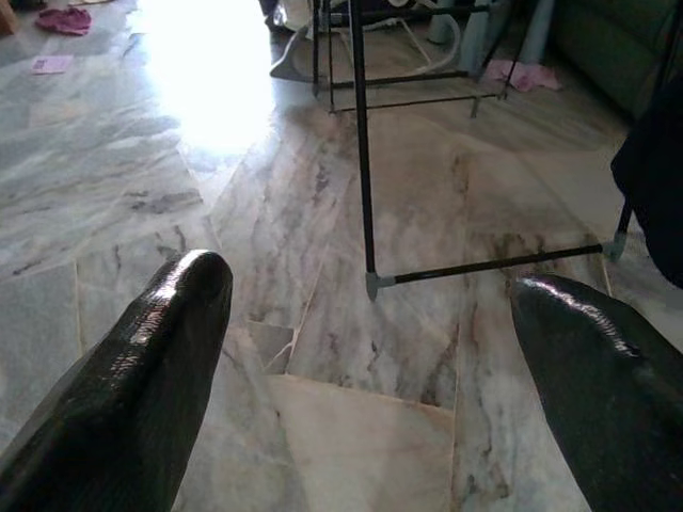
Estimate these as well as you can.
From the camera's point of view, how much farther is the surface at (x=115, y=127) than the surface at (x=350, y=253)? 27.9 centimeters.
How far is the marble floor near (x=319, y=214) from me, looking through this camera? 101.2 centimeters.
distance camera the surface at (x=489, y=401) 74.0 centimeters.
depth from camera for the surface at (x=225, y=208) 102.0 centimeters.
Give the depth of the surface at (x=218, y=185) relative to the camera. 107.1 centimeters.
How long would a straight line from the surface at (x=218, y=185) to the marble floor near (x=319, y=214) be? 27.4 centimeters.
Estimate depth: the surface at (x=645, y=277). 90.7 centimeters.
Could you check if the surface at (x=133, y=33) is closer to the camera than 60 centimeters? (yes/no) No.
